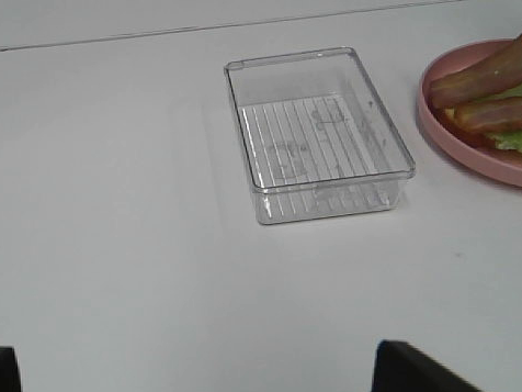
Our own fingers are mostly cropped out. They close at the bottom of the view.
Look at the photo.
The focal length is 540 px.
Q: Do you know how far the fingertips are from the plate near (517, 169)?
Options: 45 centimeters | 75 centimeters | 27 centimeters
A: 45 centimeters
